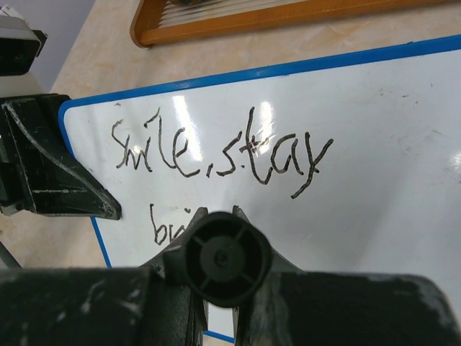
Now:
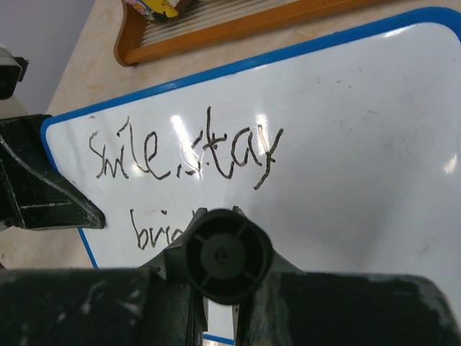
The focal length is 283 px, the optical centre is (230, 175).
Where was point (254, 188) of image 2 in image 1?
[291, 197]
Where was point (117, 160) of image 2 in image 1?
[141, 152]
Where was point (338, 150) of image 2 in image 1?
[391, 168]
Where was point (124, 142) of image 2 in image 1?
[152, 134]
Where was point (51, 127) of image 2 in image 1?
[71, 111]
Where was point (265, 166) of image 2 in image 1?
[307, 176]
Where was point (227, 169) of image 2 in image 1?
[264, 174]
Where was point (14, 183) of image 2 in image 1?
[28, 166]
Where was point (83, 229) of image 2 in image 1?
[97, 219]
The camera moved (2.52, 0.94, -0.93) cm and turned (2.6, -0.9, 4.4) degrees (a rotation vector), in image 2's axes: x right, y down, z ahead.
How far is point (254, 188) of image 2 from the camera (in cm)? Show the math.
Same point in image 1: (291, 197)
Lens distortion: small
Corrected for the turn = (291, 197) rotated by (-2.6, 0.9, -4.4) degrees = (298, 205)
Disparity in x = 298 - 254 = 44 px
Pixels from centre = 298 - 230 = 68 px
Depth = (focal length * move right - pixels from centre * move ahead) / disparity = (283 * 2.52 - 68 * (-0.93)) / 44 = (713.16 - (-63.24)) / 44 = 776.4 / 44 = 17.6 cm
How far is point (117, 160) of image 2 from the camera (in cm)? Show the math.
Same point in image 1: (141, 152)
Lens distortion: small
Corrected for the turn = (141, 152) rotated by (-2.6, 0.9, -4.4) degrees = (145, 172)
Disparity in x = 145 - 117 = 28 px
Pixels from centre = 145 - 230 = -85 px
Depth = (focal length * move right - pixels from centre * move ahead) / disparity = (283 * 2.52 - (-85) * (-0.93)) / 28 = (713.16 - 79.05) / 28 = 634.11 / 28 = 22.6 cm
